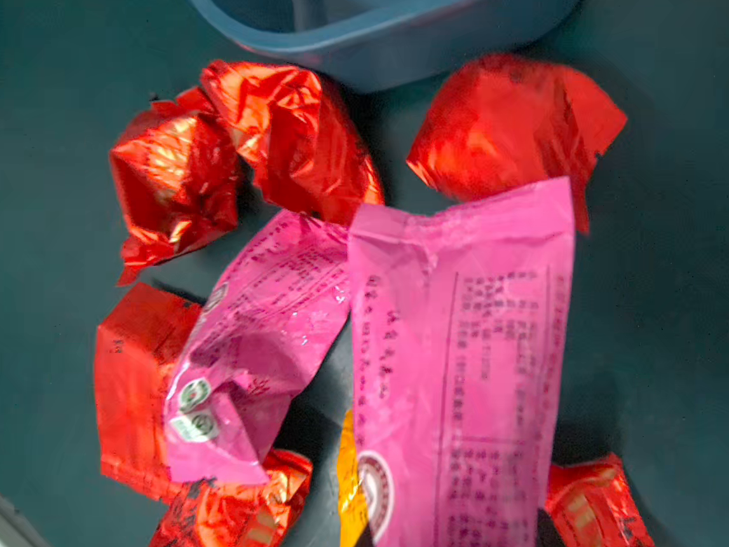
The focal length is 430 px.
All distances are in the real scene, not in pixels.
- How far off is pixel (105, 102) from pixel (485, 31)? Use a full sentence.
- The actual distance between pixel (485, 31) and pixel (105, 102) is close to 0.214 metres.
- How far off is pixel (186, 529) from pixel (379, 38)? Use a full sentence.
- The actual distance between pixel (379, 38) and pixel (186, 529) is close to 0.204 metres.
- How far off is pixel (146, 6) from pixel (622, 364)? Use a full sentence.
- The actual distance between pixel (622, 364) and pixel (146, 6) is close to 0.302 metres.
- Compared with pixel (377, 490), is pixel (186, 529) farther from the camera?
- Yes.
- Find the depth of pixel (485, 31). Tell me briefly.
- Pixel (485, 31) has a depth from the camera of 0.171 metres.
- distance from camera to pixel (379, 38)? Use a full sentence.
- The estimated depth of pixel (379, 38) from the camera is 0.163 metres.
